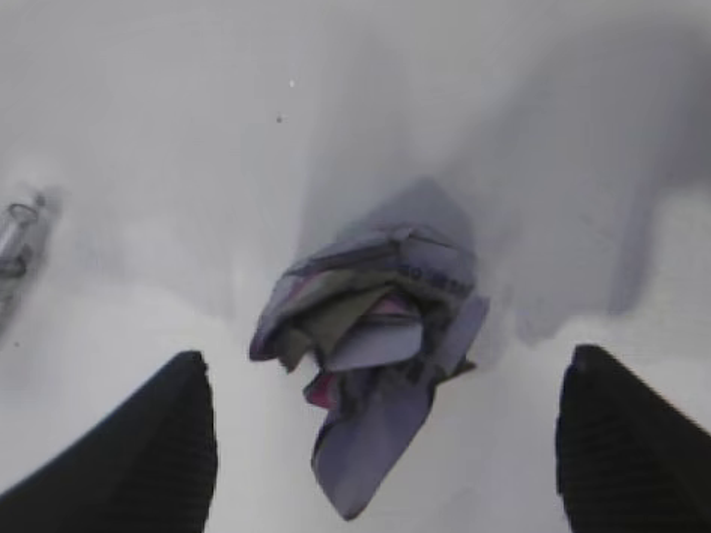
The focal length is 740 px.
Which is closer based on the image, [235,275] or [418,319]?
[418,319]

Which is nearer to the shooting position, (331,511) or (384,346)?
(384,346)

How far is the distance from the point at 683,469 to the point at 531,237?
61mm

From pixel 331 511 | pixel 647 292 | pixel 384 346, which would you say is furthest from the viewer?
pixel 331 511

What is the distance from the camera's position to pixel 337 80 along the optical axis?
0.432ft

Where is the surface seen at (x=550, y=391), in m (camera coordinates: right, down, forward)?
(0.038, 0.024, 0.144)

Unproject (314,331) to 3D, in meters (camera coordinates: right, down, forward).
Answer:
(-0.007, 0.010, 0.120)

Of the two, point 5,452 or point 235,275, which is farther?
point 5,452

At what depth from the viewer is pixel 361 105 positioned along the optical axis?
13.2cm

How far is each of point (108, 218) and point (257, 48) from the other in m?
0.04

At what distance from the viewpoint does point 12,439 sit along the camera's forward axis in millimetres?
165

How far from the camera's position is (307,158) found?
0.14 m

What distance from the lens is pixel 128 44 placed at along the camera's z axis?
0.14 meters

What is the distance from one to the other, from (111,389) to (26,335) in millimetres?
21

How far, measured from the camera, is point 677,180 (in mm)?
129

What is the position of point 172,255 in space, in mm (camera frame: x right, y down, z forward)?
(-36, -2, 147)

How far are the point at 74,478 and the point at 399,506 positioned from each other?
0.09m

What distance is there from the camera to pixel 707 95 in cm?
12.3

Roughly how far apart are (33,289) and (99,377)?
22 mm

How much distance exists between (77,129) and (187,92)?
2.3 cm

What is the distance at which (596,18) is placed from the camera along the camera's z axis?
0.12 metres

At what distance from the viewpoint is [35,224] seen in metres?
0.15

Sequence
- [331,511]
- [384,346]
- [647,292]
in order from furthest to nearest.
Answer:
[331,511], [647,292], [384,346]
